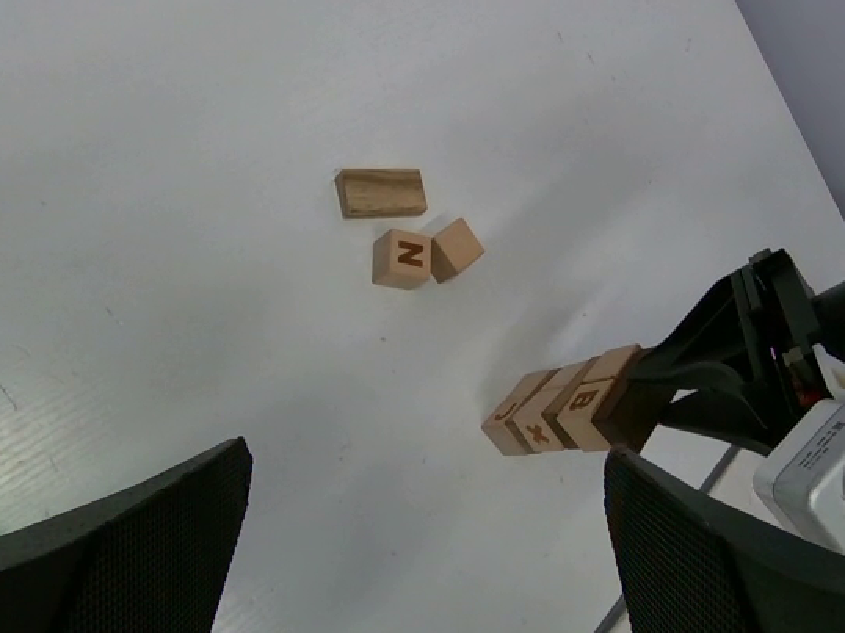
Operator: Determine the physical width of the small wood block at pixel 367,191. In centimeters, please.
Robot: About 3.2 cm across.
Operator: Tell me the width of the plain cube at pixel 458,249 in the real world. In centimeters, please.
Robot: About 3.5 cm across.
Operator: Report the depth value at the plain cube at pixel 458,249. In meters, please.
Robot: 0.421 m from the camera.
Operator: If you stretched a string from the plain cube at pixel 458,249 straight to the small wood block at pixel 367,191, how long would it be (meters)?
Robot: Close to 0.072 m.
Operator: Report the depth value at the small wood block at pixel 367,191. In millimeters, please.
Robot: Around 409 mm.
